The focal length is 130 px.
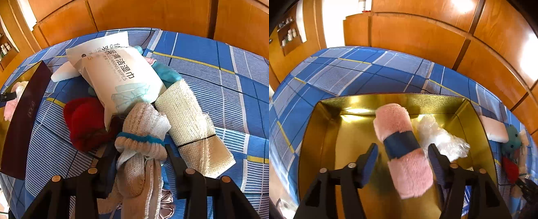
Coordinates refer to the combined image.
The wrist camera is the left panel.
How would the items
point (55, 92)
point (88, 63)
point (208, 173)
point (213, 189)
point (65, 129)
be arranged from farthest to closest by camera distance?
1. point (55, 92)
2. point (65, 129)
3. point (88, 63)
4. point (208, 173)
5. point (213, 189)

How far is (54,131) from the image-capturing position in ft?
0.534

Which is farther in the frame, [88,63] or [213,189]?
[88,63]

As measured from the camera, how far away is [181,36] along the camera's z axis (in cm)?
23.8

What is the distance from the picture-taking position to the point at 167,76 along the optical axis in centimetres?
14.2

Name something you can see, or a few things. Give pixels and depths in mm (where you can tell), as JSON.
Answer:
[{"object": "teal band", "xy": [139, 138]}, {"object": "rolled beige mesh cloth", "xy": [190, 122]}, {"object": "blue plaid cloth", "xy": [245, 85], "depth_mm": 154}, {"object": "red cloth", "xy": [82, 122], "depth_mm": 125}]

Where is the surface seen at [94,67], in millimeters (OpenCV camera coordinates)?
(-41, -43, 119)

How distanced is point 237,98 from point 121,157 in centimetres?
18.6

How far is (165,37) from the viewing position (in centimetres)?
24.4

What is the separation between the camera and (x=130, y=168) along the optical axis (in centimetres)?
8.6

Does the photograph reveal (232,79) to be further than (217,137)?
Yes

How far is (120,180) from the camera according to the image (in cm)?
8.6

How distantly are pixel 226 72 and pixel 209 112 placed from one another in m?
0.105

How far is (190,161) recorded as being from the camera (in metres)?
0.100

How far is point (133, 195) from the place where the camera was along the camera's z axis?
2.97 inches

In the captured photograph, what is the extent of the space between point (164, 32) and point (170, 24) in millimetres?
75

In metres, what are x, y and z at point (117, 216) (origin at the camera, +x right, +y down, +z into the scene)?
(-0.019, 0.107, 0.092)

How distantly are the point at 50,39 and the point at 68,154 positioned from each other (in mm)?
666
